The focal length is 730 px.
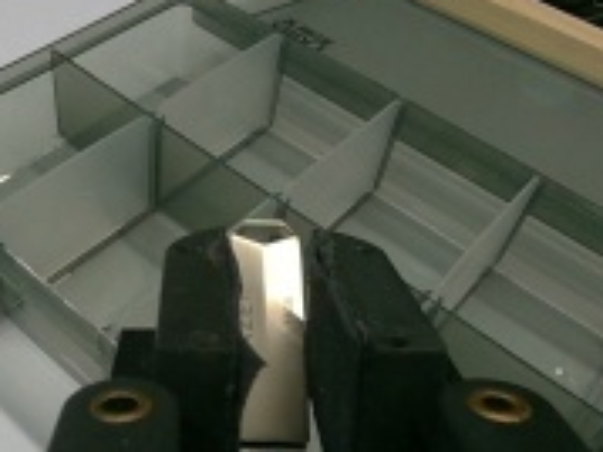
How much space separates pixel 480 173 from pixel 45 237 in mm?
134

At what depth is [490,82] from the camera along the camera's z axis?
32.4cm

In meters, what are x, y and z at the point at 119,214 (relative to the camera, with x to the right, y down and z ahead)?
(-0.058, -0.004, 0.227)

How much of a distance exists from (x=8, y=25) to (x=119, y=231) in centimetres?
13.4

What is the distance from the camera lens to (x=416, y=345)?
0.075m

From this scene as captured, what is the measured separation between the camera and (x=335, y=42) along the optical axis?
1.040ft

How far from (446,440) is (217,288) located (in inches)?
1.24

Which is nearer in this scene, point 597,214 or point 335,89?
point 597,214

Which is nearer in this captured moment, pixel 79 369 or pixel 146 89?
pixel 79 369

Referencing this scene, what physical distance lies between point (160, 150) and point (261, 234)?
132 mm

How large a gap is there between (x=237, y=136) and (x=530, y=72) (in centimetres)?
14.3

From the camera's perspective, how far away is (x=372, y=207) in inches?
10.24

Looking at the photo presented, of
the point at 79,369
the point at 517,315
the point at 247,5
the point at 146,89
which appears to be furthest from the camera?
the point at 247,5

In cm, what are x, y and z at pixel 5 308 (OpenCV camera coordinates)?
(-8.4, 2.3, 19.9)

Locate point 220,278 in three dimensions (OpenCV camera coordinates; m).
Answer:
(-0.010, 0.006, 0.089)

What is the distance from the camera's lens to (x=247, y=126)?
0.878ft

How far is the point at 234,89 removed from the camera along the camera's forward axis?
0.815 feet

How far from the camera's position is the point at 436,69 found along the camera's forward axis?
0.324 m

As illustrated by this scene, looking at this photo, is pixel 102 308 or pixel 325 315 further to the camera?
pixel 102 308

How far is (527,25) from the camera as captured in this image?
35.3 centimetres

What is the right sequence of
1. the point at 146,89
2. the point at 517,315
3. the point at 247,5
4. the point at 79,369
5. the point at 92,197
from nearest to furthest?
1. the point at 79,369
2. the point at 92,197
3. the point at 517,315
4. the point at 146,89
5. the point at 247,5

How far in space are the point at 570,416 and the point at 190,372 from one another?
126 mm

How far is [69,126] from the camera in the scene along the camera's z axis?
24.7cm
